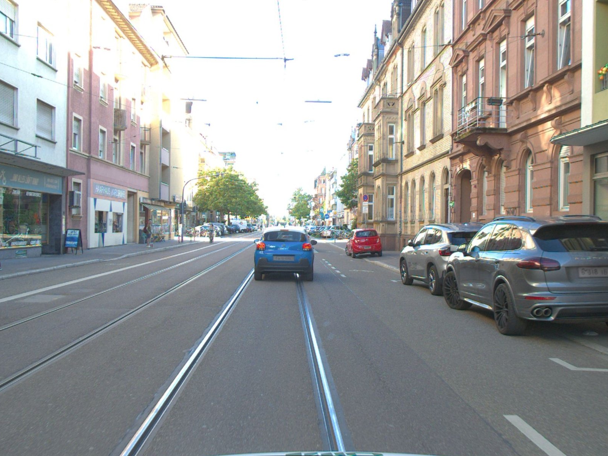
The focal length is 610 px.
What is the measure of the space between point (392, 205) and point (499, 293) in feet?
105

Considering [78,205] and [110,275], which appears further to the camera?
[78,205]

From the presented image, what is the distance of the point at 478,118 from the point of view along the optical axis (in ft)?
63.2

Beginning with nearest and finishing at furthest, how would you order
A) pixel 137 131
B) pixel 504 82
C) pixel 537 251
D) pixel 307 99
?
1. pixel 537 251
2. pixel 504 82
3. pixel 307 99
4. pixel 137 131

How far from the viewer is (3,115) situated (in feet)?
77.6

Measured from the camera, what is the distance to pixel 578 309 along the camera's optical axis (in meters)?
8.34

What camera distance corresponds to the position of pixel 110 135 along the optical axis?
37331mm

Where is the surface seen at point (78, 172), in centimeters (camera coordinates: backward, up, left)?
(-3205, 278, 1182)

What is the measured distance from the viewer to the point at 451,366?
22.4ft

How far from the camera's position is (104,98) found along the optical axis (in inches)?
1438

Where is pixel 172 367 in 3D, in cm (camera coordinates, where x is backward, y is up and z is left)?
(-664, -144, 142)

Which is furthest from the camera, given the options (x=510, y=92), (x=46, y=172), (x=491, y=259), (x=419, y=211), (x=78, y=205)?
(x=419, y=211)

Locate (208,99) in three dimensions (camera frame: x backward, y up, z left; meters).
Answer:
(-37.62, 7.54, 5.90)

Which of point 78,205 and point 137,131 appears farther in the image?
point 137,131

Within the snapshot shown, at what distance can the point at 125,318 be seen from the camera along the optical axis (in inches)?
399

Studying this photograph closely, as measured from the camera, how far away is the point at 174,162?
5451cm

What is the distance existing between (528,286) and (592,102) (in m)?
7.40

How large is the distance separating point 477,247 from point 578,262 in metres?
3.03

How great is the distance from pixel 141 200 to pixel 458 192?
2673 cm

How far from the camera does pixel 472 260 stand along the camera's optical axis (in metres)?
11.1

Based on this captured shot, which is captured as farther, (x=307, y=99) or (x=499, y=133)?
(x=307, y=99)

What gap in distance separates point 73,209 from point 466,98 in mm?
19973

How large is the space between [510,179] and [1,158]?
17.6 m
